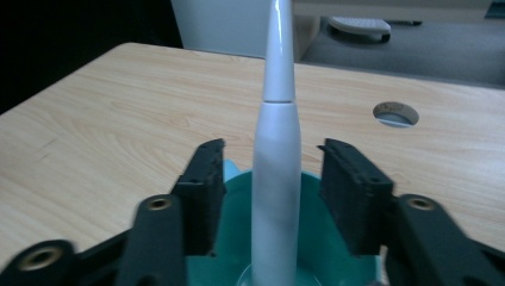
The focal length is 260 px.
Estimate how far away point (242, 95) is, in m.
0.372
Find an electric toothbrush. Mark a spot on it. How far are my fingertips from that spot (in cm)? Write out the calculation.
Where the fingertips would meet: pixel (272, 157), depth ~ 11.2 cm
Electric toothbrush: pixel (278, 144), depth ~ 11.6 cm
Ahead = object depth - fingertip depth = 11.6 - 11.2 = 0.4 cm
Right of the fingertips ~ 0.3 cm
Down from the fingertips ~ -0.6 cm
Total distance = sqrt(ahead**2 + right**2 + down**2) = sqrt(0.4**2 + 0.3**2 + (-0.6)**2) = 0.8 cm
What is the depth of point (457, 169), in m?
0.246
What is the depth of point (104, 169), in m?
0.297
